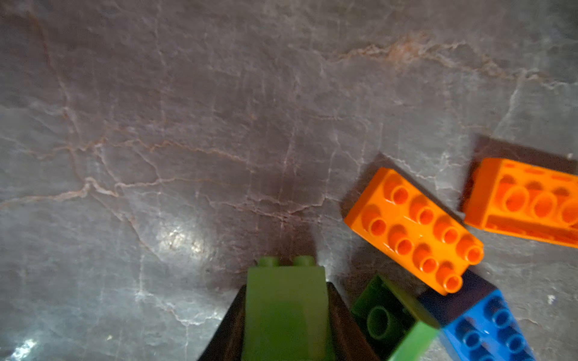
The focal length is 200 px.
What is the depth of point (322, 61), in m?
0.091
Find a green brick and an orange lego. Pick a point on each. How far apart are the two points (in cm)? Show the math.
Green brick: at (388, 317), depth ≈ 9.4 cm
Orange lego: at (394, 216), depth ≈ 9.5 cm
Offset across the image ≈ 4.4 cm
Depth offset = 9.5 - 9.4 = 0.1 cm
Distance = √(offset across the image² + depth offset²) = √(4.4² + 0.1²) = 4.4 cm
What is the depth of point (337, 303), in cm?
7.8
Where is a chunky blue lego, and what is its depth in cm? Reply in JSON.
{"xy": [480, 335], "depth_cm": 9.2}
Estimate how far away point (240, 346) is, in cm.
7.3
